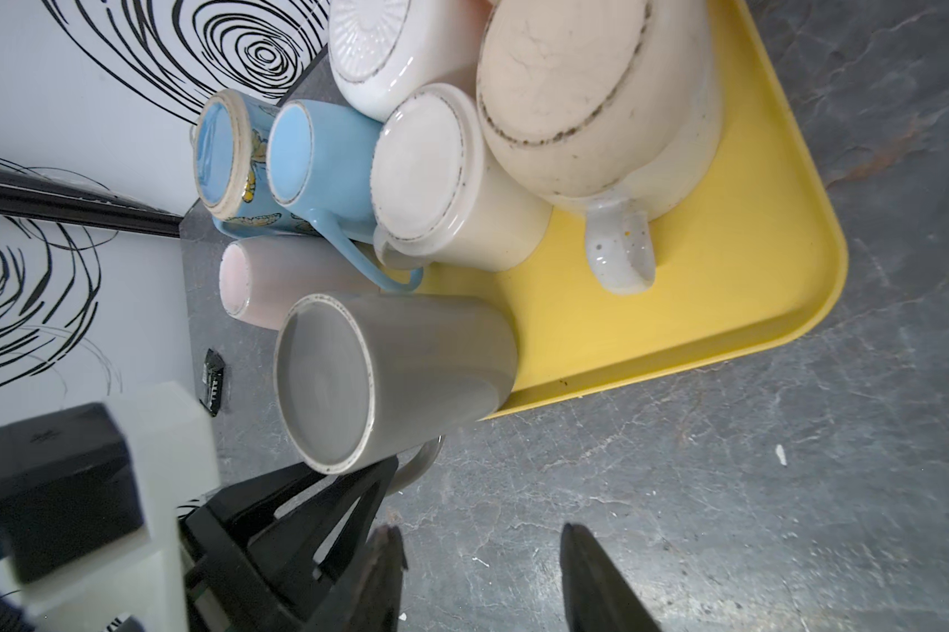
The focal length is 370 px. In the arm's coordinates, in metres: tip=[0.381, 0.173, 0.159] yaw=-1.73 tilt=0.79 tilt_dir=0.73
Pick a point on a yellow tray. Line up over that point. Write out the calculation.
Yellow tray: at (750, 244)
Spot straight below the gripper: (637, 425)
Error right in the picture: about 0.051 m
Error up in the picture: about 0.089 m
Picture right, in the arm's axes = (cos(yaw), sin(yaw)) = (cos(-1.73), sin(-1.73)) = (-0.159, -0.987)
Picture up, in the arm's axes = (-sin(yaw), cos(yaw)) = (0.987, -0.159)
Move = error right * picture right + error up * picture up = 0.051 * (-0.159, -0.987) + 0.089 * (0.987, -0.159) = (0.080, -0.064) m
New position = tip + move = (0.381, 0.173) + (0.080, -0.064) = (0.461, 0.109) m
Length of the move = sqrt(0.080^2 + (-0.064)^2) = 0.102 m
Lined up to begin with (within 0.02 m)? 0.102 >= 0.02, so no
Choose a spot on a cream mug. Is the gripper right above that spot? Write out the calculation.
Cream mug: at (605, 130)
Spot straight below the gripper: (637, 425)
Error right in the picture: about 0.015 m (measured parallel to the ground, though from here the point appears left of the landing spot)
Error up in the picture: about 0.114 m
Picture right, in the arm's axes = (cos(yaw), sin(yaw)) = (cos(-1.73), sin(-1.73)) = (-0.159, -0.987)
Picture up, in the arm's axes = (-sin(yaw), cos(yaw)) = (0.987, -0.159)
Move = error right * picture right + error up * picture up = 0.015 * (-0.159, -0.987) + 0.114 * (0.987, -0.159) = (0.110, -0.033) m
New position = tip + move = (0.381, 0.173) + (0.110, -0.033) = (0.491, 0.140) m
Length of the move = sqrt(0.110^2 + (-0.033)^2) = 0.115 m
Lined up (within 0.02 m)? 0.115 >= 0.02, so no
